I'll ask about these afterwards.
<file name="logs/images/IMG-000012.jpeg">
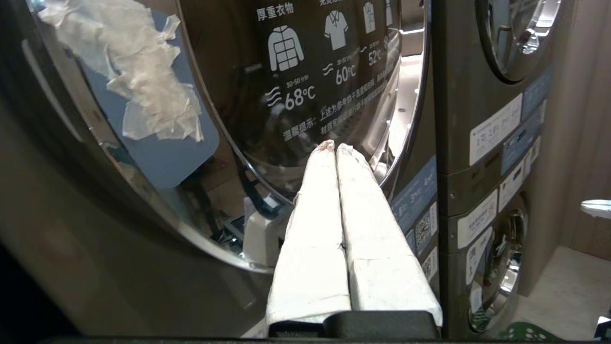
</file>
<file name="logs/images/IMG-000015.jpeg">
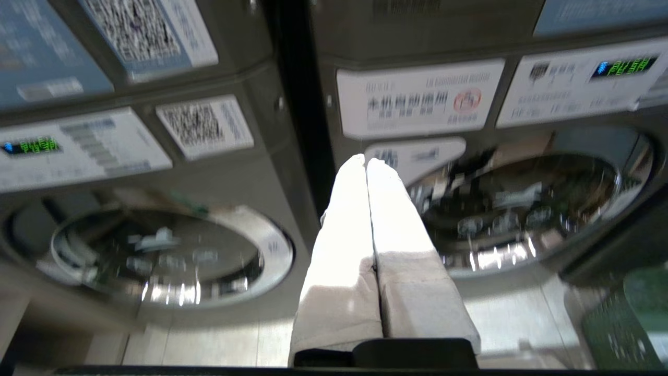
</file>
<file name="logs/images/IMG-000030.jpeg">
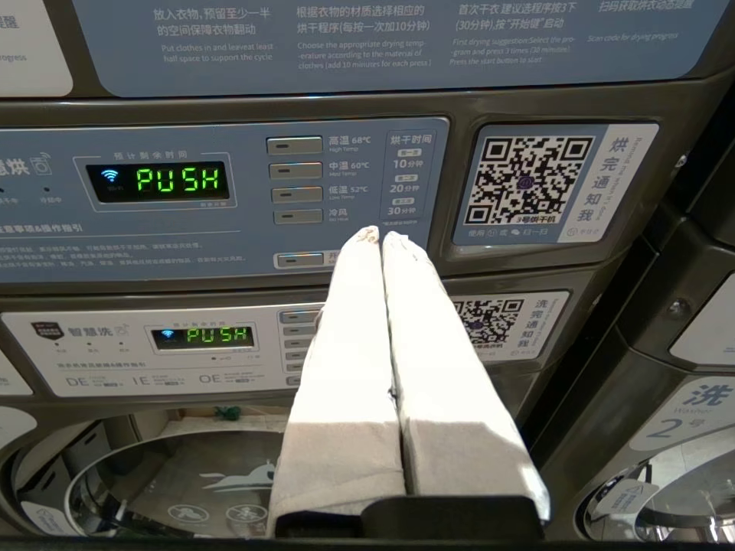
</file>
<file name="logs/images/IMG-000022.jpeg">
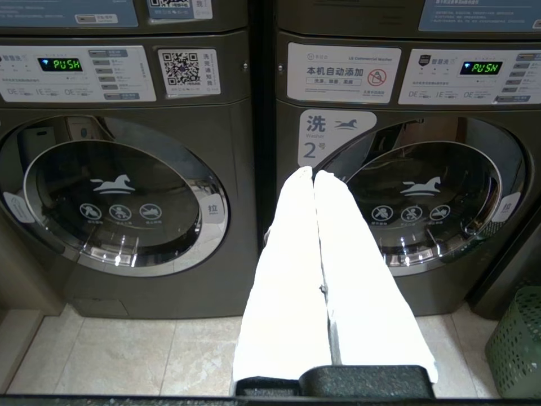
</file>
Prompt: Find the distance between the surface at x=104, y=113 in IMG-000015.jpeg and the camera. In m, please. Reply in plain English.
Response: The surface at x=104, y=113 in IMG-000015.jpeg sits 0.400 metres from the camera.

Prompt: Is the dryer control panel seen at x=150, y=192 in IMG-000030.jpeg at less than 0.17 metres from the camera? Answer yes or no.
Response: no

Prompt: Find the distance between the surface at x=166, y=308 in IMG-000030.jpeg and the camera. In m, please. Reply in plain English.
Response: The distance between the lens and the surface at x=166, y=308 in IMG-000030.jpeg is 0.329 metres.

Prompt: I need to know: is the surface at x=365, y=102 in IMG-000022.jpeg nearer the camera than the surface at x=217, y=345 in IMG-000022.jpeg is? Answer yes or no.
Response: yes

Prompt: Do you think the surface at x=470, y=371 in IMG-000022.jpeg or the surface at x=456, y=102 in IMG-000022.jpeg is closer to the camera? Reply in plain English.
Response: For the surface at x=470, y=371 in IMG-000022.jpeg versus the surface at x=456, y=102 in IMG-000022.jpeg, closer to the camera is the surface at x=456, y=102 in IMG-000022.jpeg.

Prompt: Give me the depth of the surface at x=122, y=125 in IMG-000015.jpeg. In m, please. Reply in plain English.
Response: The distance between the lens and the surface at x=122, y=125 in IMG-000015.jpeg is 0.419 metres.

